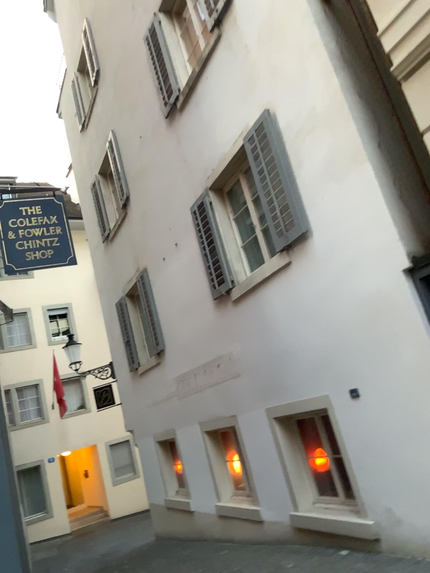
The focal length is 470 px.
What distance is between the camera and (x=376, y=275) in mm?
3936

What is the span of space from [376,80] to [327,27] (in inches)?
26.2

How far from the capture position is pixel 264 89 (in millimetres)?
4918

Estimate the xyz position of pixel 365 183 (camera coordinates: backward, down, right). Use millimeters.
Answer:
(-3930, -803, 1252)

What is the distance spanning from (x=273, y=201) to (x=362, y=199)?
1172 millimetres

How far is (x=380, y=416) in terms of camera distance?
13.3 feet

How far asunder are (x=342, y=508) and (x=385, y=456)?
104cm

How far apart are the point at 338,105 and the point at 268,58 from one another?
1.15 metres

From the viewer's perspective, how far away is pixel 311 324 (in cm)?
470

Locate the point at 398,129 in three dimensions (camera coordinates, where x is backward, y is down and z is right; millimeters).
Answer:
(-4094, -1300, 1594)

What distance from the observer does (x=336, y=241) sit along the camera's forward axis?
14.1 feet

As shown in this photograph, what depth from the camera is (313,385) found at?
15.7ft

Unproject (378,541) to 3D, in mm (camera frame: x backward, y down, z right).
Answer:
(-4215, 2321, 1462)

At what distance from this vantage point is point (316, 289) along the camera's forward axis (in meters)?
4.59

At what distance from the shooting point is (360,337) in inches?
164

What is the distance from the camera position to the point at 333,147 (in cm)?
420
